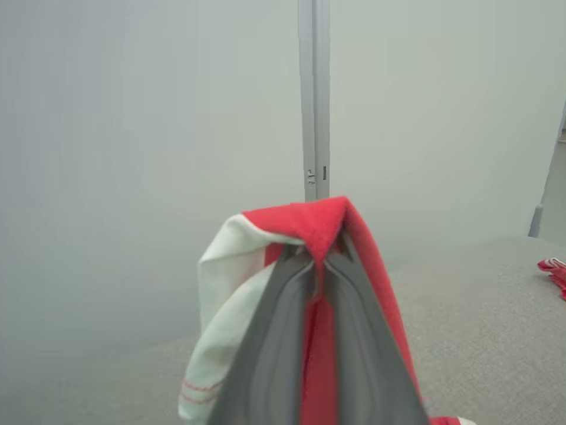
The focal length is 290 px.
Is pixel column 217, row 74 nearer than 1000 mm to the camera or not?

Yes

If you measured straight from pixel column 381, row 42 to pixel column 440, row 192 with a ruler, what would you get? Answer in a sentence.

The estimated distance from pixel column 440, row 192 to pixel column 381, row 42 is 485 mm.

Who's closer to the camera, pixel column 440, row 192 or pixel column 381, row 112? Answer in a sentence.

When pixel column 440, row 192 and pixel column 381, row 112 are compared by distance to the camera, the closer is pixel column 381, row 112.

